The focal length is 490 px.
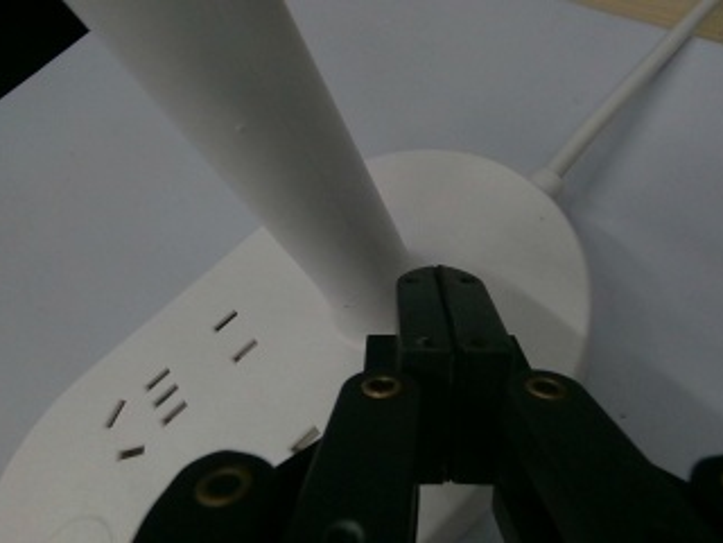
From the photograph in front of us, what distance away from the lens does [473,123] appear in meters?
0.189

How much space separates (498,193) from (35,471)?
14.8 centimetres

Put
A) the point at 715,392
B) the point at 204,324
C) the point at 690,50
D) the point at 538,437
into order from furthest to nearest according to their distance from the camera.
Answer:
the point at 690,50
the point at 204,324
the point at 715,392
the point at 538,437

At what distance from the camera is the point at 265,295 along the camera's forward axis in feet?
0.464

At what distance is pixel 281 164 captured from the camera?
76 millimetres

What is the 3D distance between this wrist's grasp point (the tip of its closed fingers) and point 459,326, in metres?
0.036

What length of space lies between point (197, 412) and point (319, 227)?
7.0 centimetres

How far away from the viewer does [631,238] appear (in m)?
0.144

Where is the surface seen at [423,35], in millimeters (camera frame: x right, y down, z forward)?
(29, -110, 226)

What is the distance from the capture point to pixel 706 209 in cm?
14.1

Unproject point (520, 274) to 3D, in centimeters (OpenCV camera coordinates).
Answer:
(3.9, 0.1, 11.7)

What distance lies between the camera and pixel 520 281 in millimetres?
117

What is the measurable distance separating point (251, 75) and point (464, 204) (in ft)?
0.268

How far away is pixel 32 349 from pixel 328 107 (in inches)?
7.77

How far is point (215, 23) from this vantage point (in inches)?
2.32

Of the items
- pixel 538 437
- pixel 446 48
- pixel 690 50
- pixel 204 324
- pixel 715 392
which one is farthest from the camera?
pixel 446 48

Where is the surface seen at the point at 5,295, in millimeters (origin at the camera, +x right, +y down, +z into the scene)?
(-166, 11, 236)

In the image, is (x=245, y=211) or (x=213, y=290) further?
(x=245, y=211)

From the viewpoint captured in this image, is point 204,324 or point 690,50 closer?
point 204,324

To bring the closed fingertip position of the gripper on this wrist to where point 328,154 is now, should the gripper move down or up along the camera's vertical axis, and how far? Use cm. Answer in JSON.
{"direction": "up", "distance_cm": 2.5}

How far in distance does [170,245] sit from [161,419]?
0.099 m

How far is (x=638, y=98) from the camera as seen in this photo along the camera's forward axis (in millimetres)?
168

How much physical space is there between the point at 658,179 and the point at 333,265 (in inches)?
4.64

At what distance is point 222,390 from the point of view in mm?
131

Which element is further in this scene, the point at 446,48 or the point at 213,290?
the point at 446,48

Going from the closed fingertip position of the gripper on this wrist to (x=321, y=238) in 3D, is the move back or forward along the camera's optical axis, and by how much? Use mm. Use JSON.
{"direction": "back", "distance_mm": 20}

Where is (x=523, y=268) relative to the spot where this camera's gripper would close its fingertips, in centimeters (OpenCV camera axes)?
(2.5, -0.7, 0.6)
